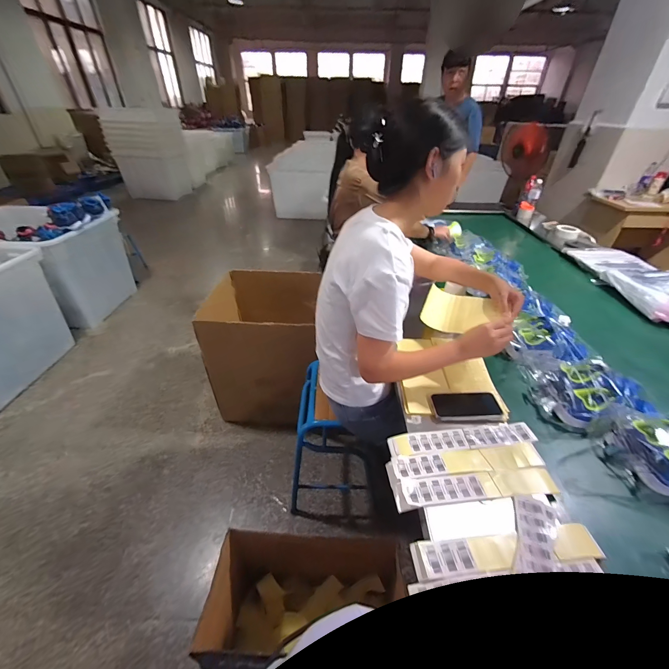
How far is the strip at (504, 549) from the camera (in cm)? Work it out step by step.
Edge pixels: (413, 562), (594, 539)
Actual span ≈ 30.6 cm
Apparent span = √((594 - 413)² + (562 - 539)²) = 182 px
Focal length ≈ 310 px
Depth = focal length · actual span / apparent span = 310 · 30.6 / 182 = 52.1 cm
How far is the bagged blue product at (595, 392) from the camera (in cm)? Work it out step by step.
Edge pixels: (526, 395), (658, 411)
Actual span ≈ 34.0 cm
Apparent span = √((658 - 526)² + (411 - 395)²) = 133 px
Depth = focal length · actual span / apparent span = 310 · 34.0 / 133 = 79.2 cm
